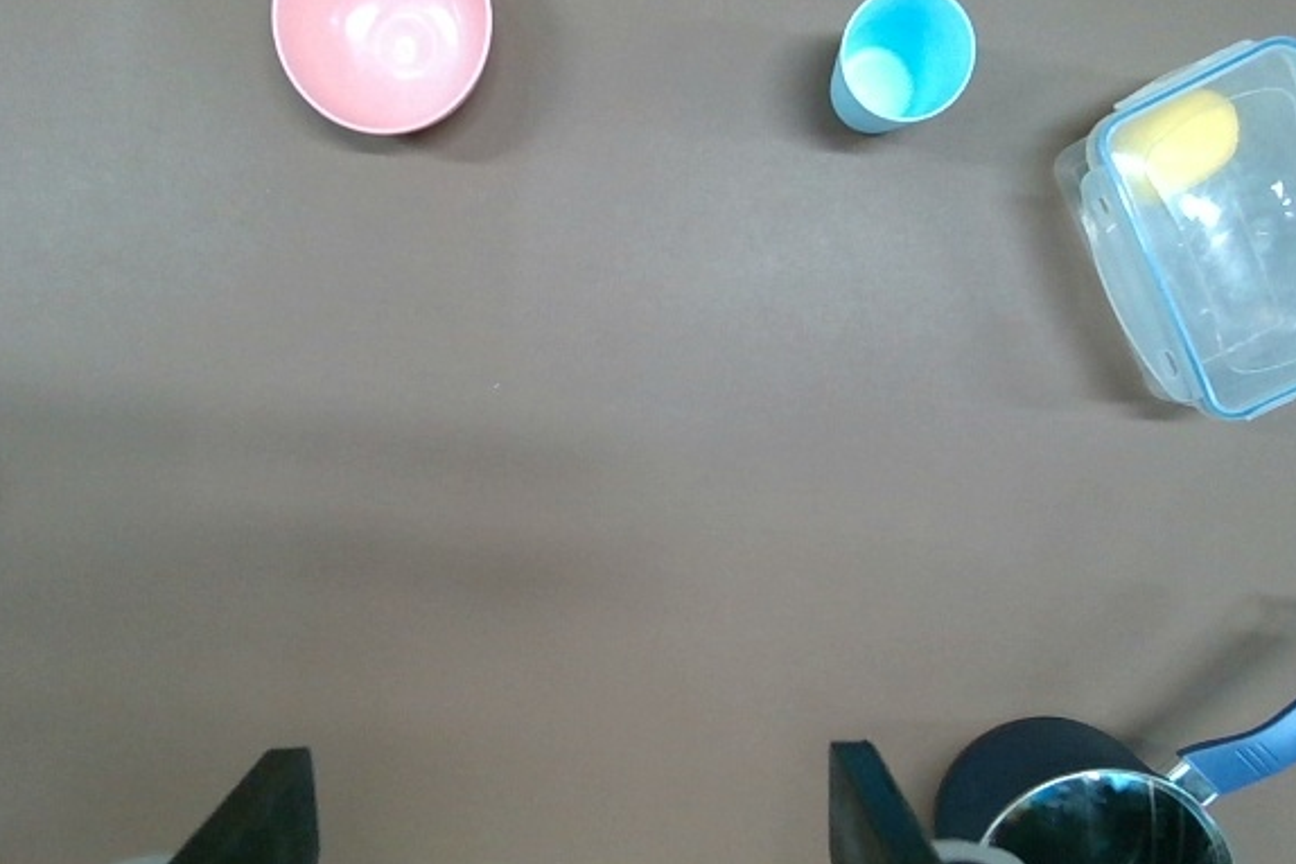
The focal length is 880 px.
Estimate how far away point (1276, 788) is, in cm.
62.7
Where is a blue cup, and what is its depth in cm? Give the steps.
Pixel: (906, 50)
Endpoints: (838, 57), (974, 57)
Size in pixels = 974 - 838 = 136 px
True size ≈ 8.6 cm
Distance = focal length * true size / size in pixels = 880 * 8.6 / 136 = 55.6 cm
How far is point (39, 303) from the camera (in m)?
0.605
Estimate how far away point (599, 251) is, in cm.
59.1
